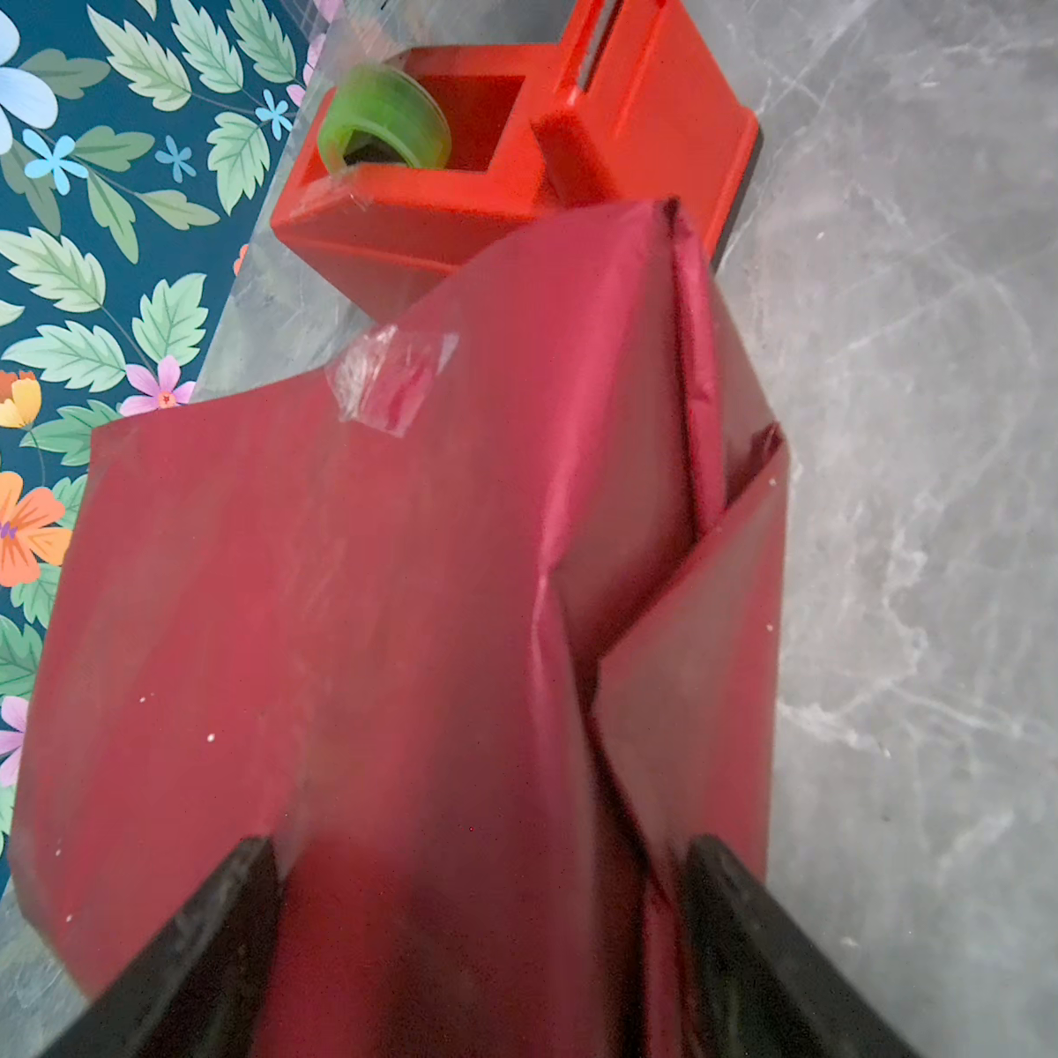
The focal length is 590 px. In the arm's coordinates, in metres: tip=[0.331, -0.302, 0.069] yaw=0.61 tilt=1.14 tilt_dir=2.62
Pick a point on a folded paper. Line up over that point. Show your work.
Folded paper: at (405, 596)
Where the gripper would land: (482, 876)
Error right in the picture ≈ 0.007 m (as if seen from straight overhead; perspective puts the point's pixel left of the landing spot)
Error up in the picture ≈ 0.036 m
Picture right, in the arm's axes = (cos(yaw), sin(yaw)) = (cos(0.61), sin(0.61)) = (0.820, 0.573)
Picture up, in the arm's axes = (-sin(yaw), cos(yaw)) = (-0.573, 0.820)
Move = error right × picture right + error up × picture up = 0.007 × (0.820, 0.573) + 0.036 × (-0.573, 0.820) = (-0.015, 0.034) m
Target = tip + move = (0.331, -0.302) + (-0.015, 0.034) = (0.316, -0.268) m
Length of the move = √((-0.015)² + 0.034²) = 0.037 m
Already lined up (within 0.02 m)? 0.037 ≥ 0.02, so no
